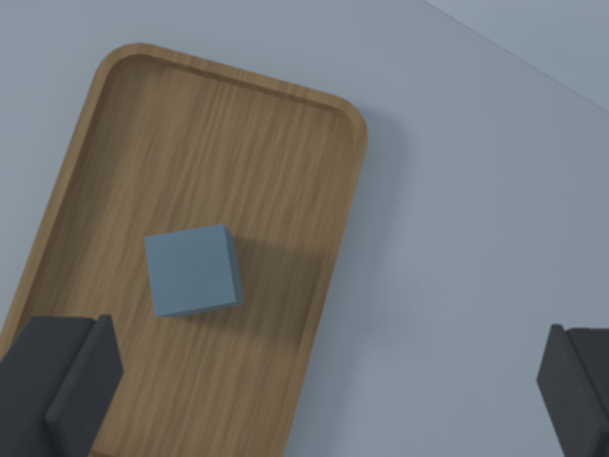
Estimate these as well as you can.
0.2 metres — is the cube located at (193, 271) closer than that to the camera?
No.
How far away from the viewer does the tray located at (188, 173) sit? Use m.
0.326 metres.
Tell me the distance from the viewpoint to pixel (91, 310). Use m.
0.314 metres.
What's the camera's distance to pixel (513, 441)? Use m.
0.305 metres.
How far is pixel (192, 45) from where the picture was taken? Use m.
0.341 metres.
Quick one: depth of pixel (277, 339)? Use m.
0.311 metres.
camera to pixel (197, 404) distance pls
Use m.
0.306 metres.
